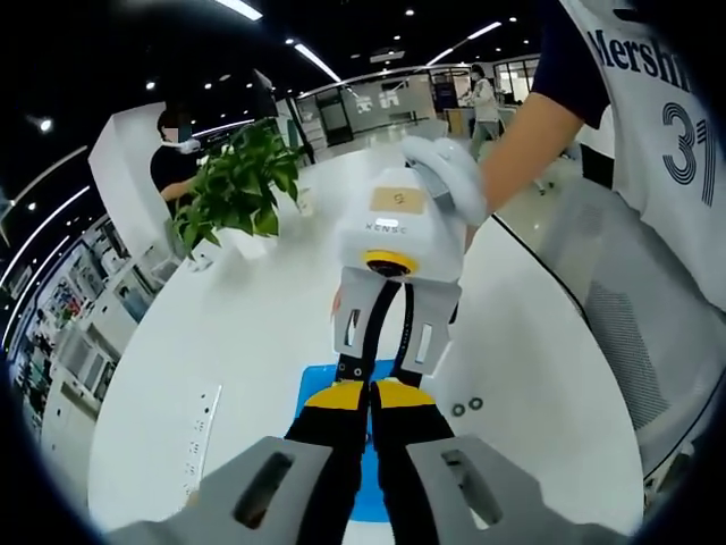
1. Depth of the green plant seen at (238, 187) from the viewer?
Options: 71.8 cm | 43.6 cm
43.6 cm
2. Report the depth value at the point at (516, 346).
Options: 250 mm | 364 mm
250 mm
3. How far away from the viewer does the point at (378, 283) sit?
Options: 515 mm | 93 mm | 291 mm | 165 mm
165 mm
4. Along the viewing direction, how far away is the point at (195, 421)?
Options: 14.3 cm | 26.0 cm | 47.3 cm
26.0 cm
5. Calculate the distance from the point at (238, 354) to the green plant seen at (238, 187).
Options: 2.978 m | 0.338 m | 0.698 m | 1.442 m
0.338 m
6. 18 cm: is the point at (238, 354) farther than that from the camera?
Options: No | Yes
Yes
